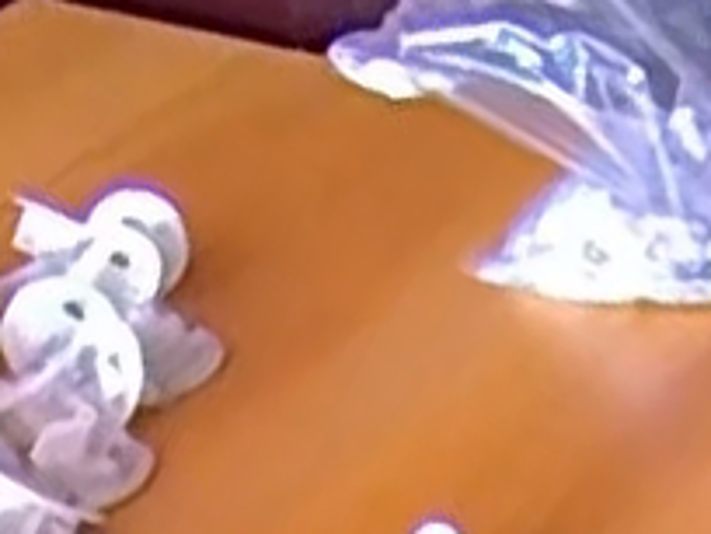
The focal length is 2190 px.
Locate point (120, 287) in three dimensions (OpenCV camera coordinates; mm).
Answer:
(-68, 6, 652)

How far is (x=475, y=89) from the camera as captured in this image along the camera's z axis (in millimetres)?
652

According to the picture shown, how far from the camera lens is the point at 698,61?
0.673 m

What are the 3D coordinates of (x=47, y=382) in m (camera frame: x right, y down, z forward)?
(-0.084, 0.032, 0.618)

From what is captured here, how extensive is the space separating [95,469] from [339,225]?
147mm

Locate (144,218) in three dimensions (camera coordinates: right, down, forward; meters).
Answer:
(-0.064, -0.015, 0.677)

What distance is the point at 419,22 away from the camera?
662mm

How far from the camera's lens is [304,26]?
869 mm

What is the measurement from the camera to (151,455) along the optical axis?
603 millimetres

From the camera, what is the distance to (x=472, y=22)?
65.1 centimetres

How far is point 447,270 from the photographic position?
0.688 meters

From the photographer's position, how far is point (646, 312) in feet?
2.143

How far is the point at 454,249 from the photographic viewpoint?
689mm
